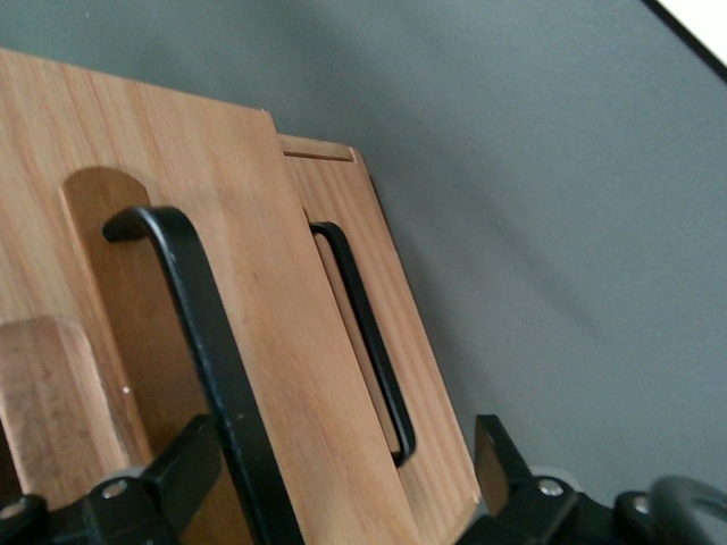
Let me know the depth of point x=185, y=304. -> 0.132 m
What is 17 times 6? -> 17 times 6 is 102.
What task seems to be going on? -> The gripper seems to be working near wooden panels with handles, perhaps to pull one open, but the exact task isn't clear.
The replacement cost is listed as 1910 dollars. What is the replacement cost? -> 1910 dollars
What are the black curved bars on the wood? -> They are handles.
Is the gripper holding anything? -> The gripper doesn't clearly appear to be holding anything, though its jaws are close to the wooden panels.
